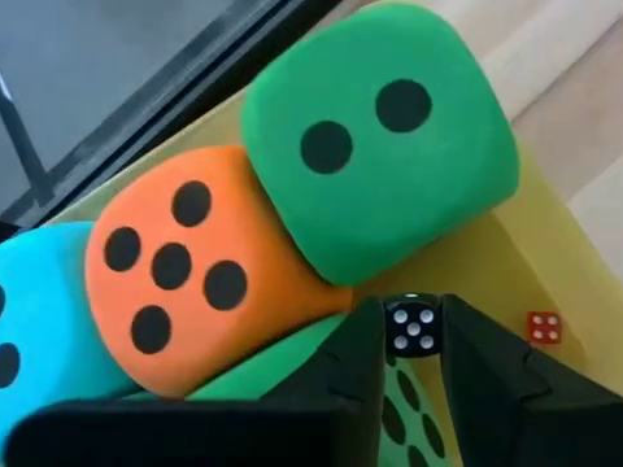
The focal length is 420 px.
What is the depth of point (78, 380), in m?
0.148
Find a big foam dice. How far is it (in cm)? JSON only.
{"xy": [35, 361], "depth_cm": 15.1}
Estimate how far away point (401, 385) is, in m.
0.156
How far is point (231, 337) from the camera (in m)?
0.139
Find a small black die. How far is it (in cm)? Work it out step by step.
Pixel: (413, 309)
Opposite edges: (412, 293), (415, 356)
Apparent span = √((415 − 412)² + (356 − 293)²) = 63 px
Actual span ≈ 1.5 cm
Distance from the camera = focal length × actual span ÷ apparent span = 420 × 1.5 ÷ 63 = 10.0 cm
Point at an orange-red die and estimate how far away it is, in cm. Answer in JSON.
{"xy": [205, 286], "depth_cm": 14.1}
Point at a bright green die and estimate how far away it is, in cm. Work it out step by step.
Pixel: (380, 143)
Opposite edges: (270, 198), (481, 72)
Apparent span = √((481 − 270)² + (198 − 72)²) = 246 px
Actual span ≈ 7.5 cm
Distance from the camera = focal length × actual span ÷ apparent span = 420 × 7.5 ÷ 246 = 12.8 cm
